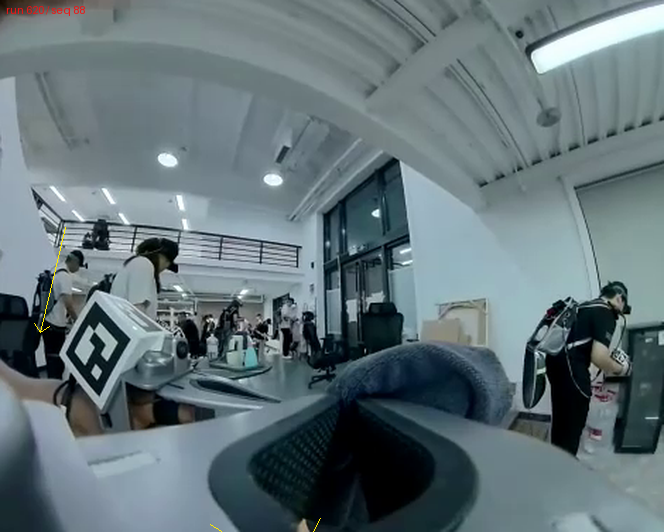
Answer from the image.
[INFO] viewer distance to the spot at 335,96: 4.3 feet.
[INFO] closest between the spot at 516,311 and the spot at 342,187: The spot at 516,311.
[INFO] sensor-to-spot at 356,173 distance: 17.7 feet.
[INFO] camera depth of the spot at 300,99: 4.4 feet.
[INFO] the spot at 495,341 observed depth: 7.1 feet.
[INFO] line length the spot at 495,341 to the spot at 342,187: 17.2 feet.
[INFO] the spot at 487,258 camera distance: 8.1 feet.
